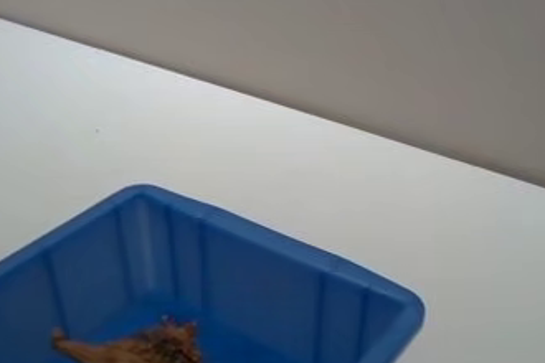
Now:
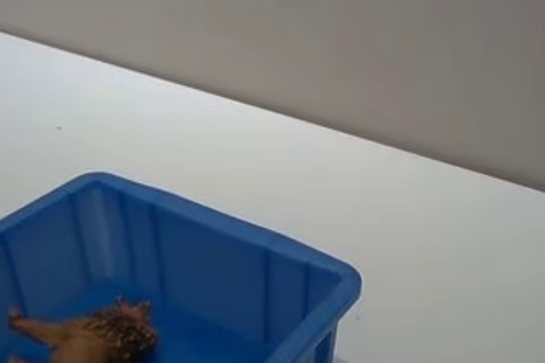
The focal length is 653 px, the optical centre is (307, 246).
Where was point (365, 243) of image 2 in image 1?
[416, 259]
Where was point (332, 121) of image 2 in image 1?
[377, 127]
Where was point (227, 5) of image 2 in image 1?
[269, 6]
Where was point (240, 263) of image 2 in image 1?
[292, 284]
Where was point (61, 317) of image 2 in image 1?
[104, 335]
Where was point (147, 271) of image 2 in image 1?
[192, 288]
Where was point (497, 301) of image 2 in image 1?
out of view
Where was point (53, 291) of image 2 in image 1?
[95, 308]
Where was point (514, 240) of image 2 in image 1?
out of view
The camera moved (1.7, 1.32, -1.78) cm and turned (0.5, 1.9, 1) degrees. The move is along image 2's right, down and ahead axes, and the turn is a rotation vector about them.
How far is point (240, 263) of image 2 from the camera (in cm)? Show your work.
In image 1: (292, 284)
Lens distortion: small
With the camera's turn undone = (292, 284) rotated by (-0.5, -1.9, -1) degrees = (271, 290)
Parallax in x = 271 − 240 = 31 px
Pixels from centre = 271 − 307 = -36 px
Depth = (focal length × move right − pixels from centre × move ahead) / parallax = (653 × 1.7 − (-36) × (-1.78)) / 31 = (1110.1 − 64.08) / 31 = 1046.02 / 31 = 33.7 cm
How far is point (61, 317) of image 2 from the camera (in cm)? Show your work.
In image 1: (104, 335)
Lens distortion: small
With the camera's turn undone = (104, 335) rotated by (-0.5, -1.9, -1) degrees = (81, 346)
Parallax in y = 346 − 317 = 29 px
Pixels from centre = 346 − 246 = 100 px
Depth = (focal length × move down − pixels from centre × move ahead) / parallax = (653 × 1.32 − 100 × (-1.78)) / 29 = (861.96 − (-178)) / 29 = 1039.96 / 29 = 35.9 cm
